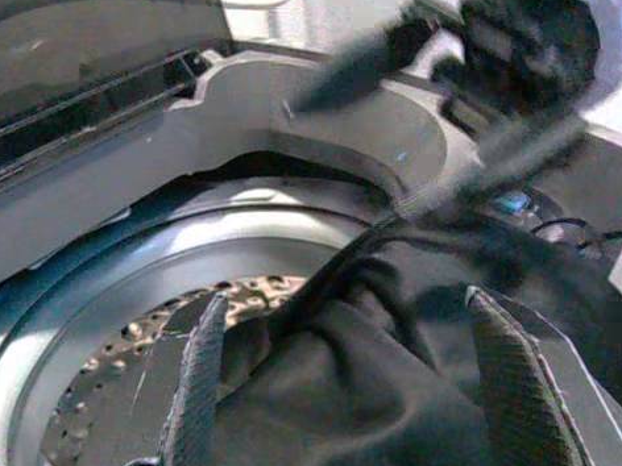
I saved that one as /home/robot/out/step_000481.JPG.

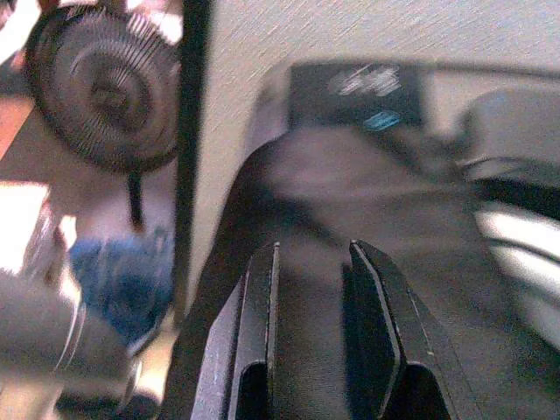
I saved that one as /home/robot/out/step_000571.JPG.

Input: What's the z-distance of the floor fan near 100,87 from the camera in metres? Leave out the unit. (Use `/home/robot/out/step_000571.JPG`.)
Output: 0.646
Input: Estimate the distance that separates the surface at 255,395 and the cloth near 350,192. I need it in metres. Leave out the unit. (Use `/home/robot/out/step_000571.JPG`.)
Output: 0.107
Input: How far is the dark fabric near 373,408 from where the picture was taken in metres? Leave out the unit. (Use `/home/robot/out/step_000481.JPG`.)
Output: 0.201
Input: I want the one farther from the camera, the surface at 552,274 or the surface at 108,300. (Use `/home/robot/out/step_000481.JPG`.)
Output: surface at 108,300
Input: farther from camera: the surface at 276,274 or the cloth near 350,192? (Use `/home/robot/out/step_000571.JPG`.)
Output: cloth near 350,192
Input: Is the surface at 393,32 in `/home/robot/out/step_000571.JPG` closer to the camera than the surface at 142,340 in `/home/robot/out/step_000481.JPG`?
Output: Yes
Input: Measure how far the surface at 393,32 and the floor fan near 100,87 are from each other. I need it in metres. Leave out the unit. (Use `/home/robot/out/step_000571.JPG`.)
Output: 0.520
